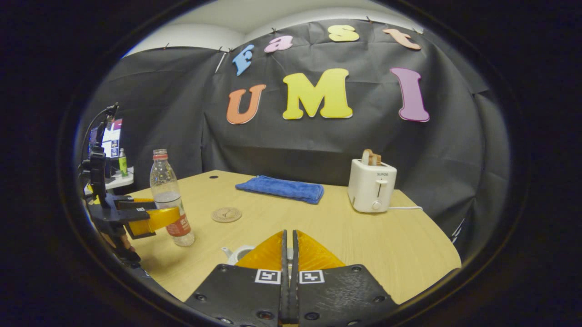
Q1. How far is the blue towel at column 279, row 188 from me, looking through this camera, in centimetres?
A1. about 57.5 cm

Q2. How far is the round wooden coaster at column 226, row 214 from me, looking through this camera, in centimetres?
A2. about 37.6 cm

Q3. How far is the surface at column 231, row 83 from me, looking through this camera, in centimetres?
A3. about 92.1 cm

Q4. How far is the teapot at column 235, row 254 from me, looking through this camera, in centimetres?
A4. about 16.0 cm

